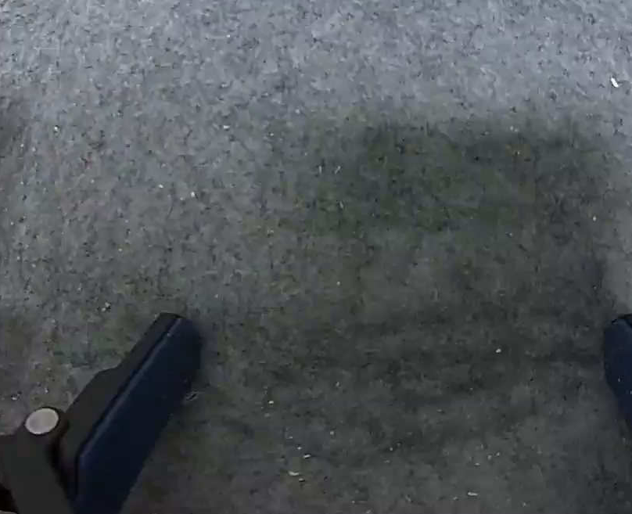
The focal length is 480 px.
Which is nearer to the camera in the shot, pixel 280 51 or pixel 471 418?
pixel 471 418

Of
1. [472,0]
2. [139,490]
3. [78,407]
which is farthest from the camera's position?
[472,0]

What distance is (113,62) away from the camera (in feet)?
0.451

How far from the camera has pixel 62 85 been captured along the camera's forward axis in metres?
0.138

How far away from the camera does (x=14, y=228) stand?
0.408 feet

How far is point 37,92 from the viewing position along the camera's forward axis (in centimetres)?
13.9

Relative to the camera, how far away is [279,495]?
92 mm

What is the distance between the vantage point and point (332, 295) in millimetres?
106

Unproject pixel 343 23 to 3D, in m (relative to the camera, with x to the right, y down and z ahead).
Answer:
(0.006, -0.066, 0.126)

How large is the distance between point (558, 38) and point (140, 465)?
0.487 feet

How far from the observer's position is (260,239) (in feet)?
0.370

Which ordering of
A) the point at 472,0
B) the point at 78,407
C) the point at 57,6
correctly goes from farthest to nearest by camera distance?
the point at 57,6 → the point at 472,0 → the point at 78,407

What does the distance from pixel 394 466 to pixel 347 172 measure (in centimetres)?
6.8

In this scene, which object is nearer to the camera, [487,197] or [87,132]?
[487,197]

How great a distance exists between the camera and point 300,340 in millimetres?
104

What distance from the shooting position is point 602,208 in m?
0.100

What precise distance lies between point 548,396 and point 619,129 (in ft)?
0.235

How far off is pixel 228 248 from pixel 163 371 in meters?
0.033

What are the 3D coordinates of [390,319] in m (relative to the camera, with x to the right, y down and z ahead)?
(0.016, 0.014, 0.103)

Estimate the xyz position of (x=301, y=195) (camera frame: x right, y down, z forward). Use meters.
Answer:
(-0.004, -0.014, 0.114)

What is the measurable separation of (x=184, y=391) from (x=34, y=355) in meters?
0.045

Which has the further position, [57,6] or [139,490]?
[57,6]

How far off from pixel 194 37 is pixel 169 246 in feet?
0.216
